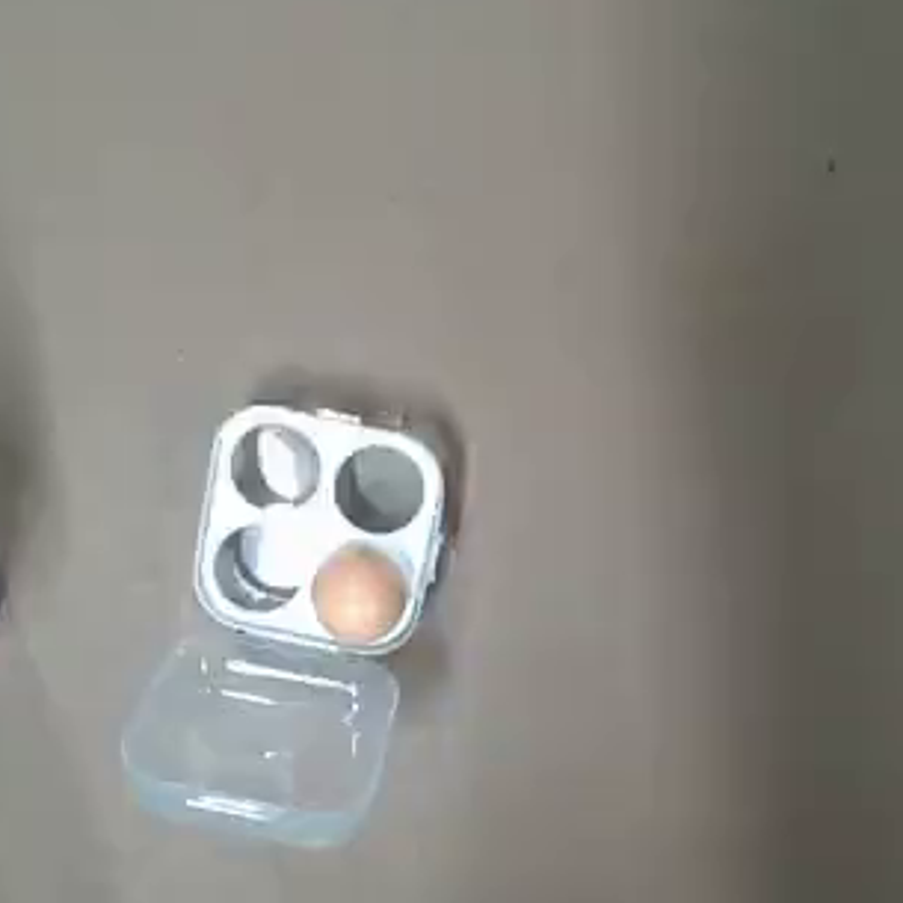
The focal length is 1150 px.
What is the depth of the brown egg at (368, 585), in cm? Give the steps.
Real size ≈ 4.1 cm
Endpoints: (326, 628), (393, 561)
Size in pixels = sqrt((393 - 326)^2 + (628 - 561)^2) = 95 px
Depth = focal length * real size / size in pixels = 1150 * 4.1 / 95 = 49.6 cm
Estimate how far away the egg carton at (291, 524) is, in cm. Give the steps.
Real size ≈ 10.9 cm
Endpoints: (202, 509), (438, 549)
Size in pixels = sqrt((438 - 202)^2 + (549 - 509)^2) = 239 px
Depth = focal length * real size / size in pixels = 1150 * 10.9 / 239 = 52.4 cm
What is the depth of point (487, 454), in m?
0.534
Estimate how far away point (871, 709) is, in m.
0.549
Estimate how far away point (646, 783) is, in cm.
56.3
